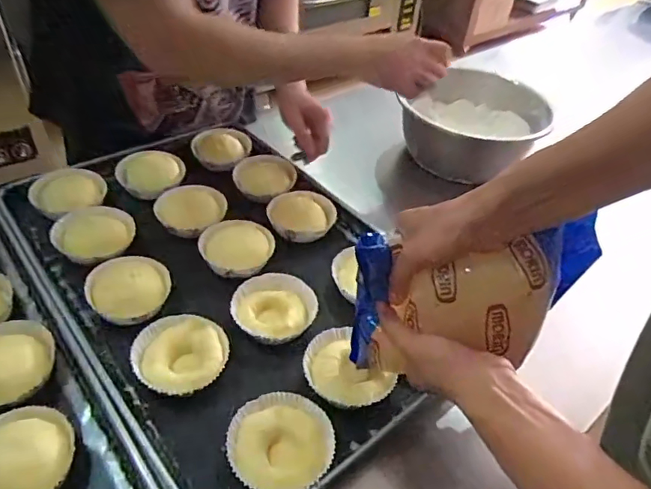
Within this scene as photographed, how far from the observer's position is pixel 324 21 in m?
2.651

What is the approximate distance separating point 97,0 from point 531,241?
52.7 centimetres

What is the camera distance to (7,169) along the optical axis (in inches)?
81.13

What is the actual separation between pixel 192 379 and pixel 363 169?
3.688 feet

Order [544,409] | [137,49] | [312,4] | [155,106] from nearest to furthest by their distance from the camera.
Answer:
[544,409] < [137,49] < [155,106] < [312,4]

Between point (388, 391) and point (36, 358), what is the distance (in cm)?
36.9

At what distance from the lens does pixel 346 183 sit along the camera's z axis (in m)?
1.549

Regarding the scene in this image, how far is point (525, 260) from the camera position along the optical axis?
0.434 metres

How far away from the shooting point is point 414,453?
20.12 inches

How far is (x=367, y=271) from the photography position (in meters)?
0.478

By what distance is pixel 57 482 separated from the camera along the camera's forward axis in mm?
431

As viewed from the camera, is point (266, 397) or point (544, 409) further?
point (266, 397)

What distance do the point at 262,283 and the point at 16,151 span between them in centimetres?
186.0

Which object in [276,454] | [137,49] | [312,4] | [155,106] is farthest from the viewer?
[312,4]

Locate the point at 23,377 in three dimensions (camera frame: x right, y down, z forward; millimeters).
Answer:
(-303, 134, 502)

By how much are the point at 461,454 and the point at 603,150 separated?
12.59 inches

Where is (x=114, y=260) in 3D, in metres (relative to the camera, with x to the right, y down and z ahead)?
(-0.261, 0.020, 0.618)

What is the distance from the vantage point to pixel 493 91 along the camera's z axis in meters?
0.958

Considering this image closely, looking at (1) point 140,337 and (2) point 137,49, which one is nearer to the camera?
(1) point 140,337

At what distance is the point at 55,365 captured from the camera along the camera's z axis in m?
0.528

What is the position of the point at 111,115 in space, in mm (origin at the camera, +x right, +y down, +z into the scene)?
(-335, -203, 784)

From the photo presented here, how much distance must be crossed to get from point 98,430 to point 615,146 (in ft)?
1.719

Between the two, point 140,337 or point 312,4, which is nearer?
point 140,337
